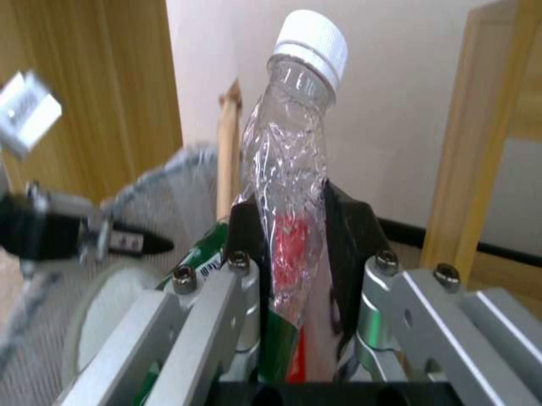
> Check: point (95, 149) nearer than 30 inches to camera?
yes
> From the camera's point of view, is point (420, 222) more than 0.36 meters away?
yes
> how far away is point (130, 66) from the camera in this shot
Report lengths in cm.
The depth is 62.0 centimeters.
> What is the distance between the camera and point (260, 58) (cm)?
The camera is 89.0 centimeters from point (260, 58).
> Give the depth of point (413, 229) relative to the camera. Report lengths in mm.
Approximately 805 millimeters.
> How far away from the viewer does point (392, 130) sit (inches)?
About 30.7 inches.
